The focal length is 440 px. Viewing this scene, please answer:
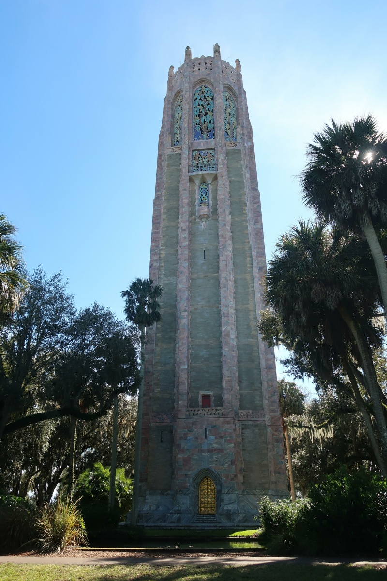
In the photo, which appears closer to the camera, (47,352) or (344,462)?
(47,352)

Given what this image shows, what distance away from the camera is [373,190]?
50.2ft

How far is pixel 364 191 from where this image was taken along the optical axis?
15.4 m

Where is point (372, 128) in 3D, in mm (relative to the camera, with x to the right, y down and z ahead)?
(6663, -6033, 16188)

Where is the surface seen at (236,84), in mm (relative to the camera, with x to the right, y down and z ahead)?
(4142, -19644, 41656)

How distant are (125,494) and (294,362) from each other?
15.6 metres

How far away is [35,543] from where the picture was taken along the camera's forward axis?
40.5 feet

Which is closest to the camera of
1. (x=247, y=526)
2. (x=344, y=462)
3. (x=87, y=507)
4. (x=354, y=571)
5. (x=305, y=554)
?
(x=354, y=571)

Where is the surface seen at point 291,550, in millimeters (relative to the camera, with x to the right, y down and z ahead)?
(2640, 6994, 11734)

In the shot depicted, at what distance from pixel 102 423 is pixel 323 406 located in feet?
55.7

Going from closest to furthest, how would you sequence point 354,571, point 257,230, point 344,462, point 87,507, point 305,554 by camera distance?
point 354,571
point 305,554
point 87,507
point 344,462
point 257,230

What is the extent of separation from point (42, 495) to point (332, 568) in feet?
109

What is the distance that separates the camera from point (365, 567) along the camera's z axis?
876cm

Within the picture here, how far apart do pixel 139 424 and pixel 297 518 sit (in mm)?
14709

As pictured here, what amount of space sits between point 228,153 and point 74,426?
2501 centimetres

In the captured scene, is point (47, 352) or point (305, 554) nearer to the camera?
point (305, 554)

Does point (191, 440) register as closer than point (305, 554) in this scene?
No

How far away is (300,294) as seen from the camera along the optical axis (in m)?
16.4

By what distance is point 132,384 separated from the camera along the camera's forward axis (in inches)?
941

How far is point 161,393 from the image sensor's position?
96.5 feet

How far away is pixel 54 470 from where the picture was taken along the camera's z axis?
37.4 metres

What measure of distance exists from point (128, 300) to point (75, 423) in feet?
26.6

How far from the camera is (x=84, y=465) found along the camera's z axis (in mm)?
37000
